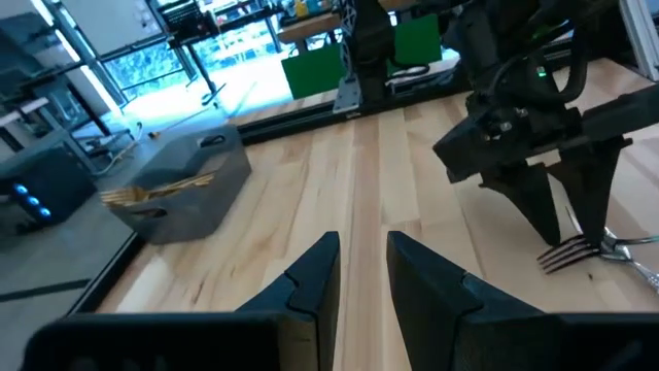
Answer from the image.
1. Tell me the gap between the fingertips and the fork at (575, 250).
25.5 cm from the fingertips.
